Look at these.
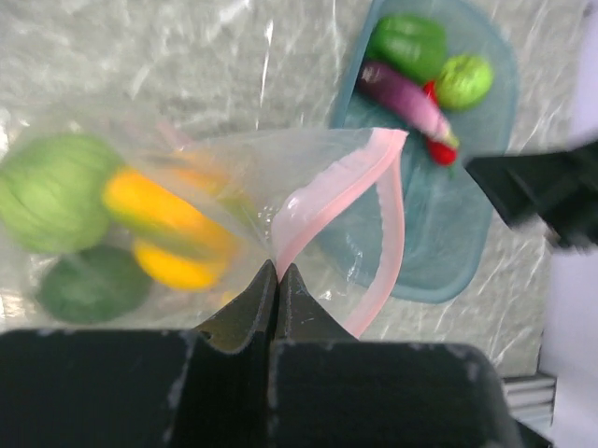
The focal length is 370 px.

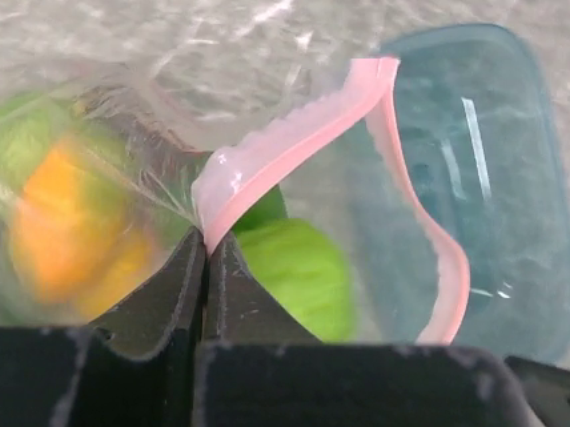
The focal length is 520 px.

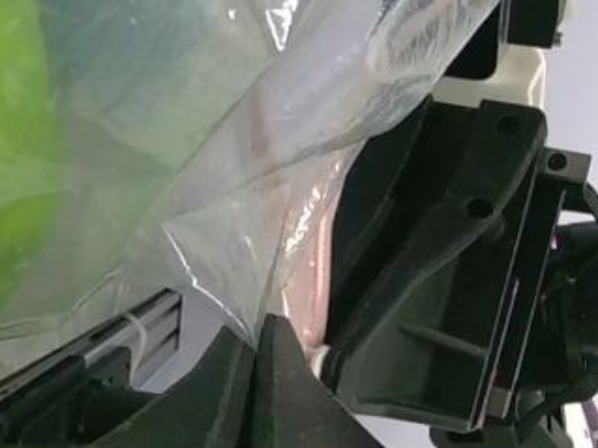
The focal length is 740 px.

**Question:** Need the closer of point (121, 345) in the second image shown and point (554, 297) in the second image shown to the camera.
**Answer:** point (121, 345) in the second image shown

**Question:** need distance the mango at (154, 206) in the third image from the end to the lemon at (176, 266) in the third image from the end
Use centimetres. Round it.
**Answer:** 6

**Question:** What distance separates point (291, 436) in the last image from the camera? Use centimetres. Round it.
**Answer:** 8

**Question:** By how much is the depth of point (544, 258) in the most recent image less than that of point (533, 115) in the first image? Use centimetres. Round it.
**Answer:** 39

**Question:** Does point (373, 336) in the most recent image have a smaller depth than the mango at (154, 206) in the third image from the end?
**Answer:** yes

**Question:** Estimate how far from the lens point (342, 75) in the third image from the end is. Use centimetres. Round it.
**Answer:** 46

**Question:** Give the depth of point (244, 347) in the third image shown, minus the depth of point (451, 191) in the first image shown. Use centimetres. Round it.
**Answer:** -43

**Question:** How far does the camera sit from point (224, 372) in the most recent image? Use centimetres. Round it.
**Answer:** 11

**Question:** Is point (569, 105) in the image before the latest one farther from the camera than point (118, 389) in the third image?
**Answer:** yes

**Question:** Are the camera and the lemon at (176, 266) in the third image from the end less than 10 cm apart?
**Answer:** no

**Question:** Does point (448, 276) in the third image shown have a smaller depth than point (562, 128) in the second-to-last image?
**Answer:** yes

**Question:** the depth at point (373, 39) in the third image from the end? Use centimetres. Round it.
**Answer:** 43

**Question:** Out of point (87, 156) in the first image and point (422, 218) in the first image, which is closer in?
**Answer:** point (87, 156) in the first image

